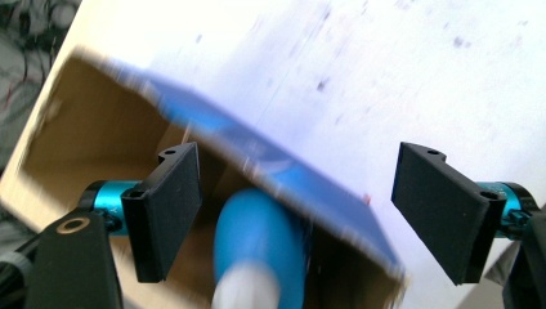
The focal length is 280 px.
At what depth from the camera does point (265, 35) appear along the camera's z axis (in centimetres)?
31.6

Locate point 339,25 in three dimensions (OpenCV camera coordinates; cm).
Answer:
(7.2, -14.1, 30.2)

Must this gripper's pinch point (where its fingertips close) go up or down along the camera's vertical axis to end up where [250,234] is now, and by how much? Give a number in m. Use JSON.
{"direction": "down", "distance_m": 0.038}

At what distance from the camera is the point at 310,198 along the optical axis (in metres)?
0.172

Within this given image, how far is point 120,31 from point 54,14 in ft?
3.492

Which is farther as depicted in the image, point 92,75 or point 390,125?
point 390,125

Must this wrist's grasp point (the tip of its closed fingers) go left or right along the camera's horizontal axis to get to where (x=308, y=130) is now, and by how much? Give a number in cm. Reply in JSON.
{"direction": "right", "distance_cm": 3.0}

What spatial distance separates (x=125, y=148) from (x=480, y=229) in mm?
302

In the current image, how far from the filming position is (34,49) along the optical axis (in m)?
1.128

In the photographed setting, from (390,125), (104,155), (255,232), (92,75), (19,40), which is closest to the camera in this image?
(255,232)

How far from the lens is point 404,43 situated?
29.2 cm

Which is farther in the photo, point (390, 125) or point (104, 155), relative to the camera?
point (390, 125)

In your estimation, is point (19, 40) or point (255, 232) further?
point (19, 40)

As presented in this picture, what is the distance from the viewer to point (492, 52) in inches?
11.00

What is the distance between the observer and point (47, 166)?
209 millimetres

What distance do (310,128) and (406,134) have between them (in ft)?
0.334

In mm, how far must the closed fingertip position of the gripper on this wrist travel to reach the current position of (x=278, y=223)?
62

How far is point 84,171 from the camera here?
234 mm

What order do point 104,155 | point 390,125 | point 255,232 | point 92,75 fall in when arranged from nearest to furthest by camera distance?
point 255,232
point 92,75
point 104,155
point 390,125

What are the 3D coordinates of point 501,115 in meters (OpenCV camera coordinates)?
(0.233, -0.040, 0.282)

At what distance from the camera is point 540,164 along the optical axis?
0.280 meters

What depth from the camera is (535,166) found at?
0.923ft

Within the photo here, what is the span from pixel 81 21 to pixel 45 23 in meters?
1.031

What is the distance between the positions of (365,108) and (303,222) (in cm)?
16.9

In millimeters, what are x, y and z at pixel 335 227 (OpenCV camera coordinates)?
(34, 40, 155)

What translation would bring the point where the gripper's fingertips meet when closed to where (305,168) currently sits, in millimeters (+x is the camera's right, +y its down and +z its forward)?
(24, 6, 178)

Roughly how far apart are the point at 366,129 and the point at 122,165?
258 millimetres
